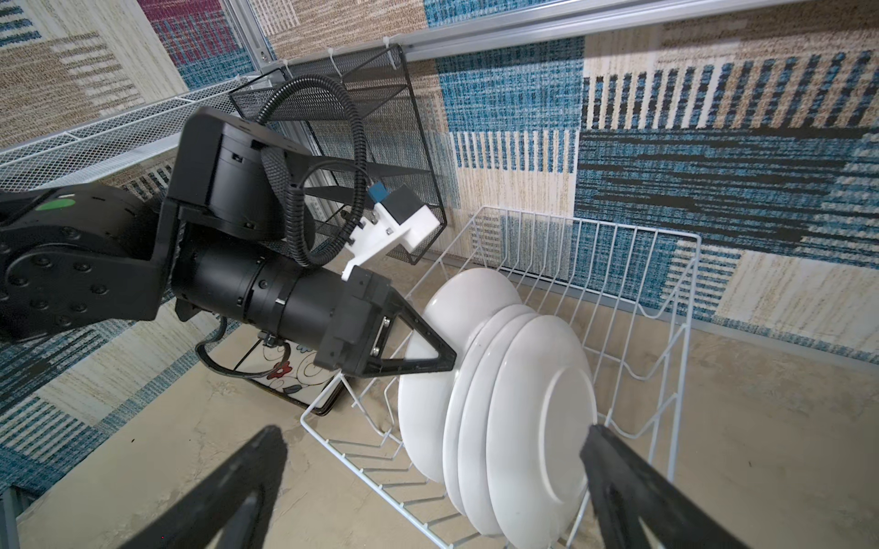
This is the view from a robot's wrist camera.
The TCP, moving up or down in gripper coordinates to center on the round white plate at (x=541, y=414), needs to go 13.4 cm down.
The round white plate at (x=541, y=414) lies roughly 20.4 cm from the fingertips.
